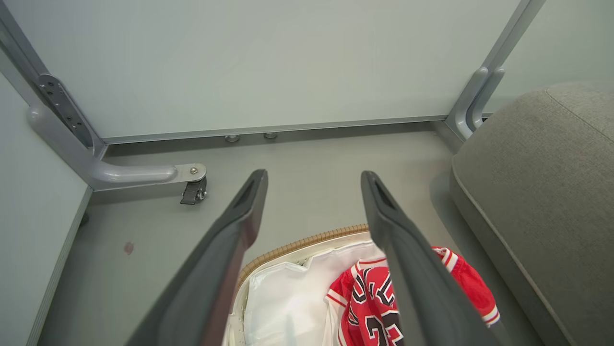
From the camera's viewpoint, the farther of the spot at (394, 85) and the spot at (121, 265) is the spot at (394, 85).
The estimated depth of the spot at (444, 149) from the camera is 28.4 in.
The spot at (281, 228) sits 19.6 in from the camera.
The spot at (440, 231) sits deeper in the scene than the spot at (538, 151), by 7.4 in.
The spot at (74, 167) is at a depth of 15.0 in.
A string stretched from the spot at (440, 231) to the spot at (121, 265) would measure 26.0 in.
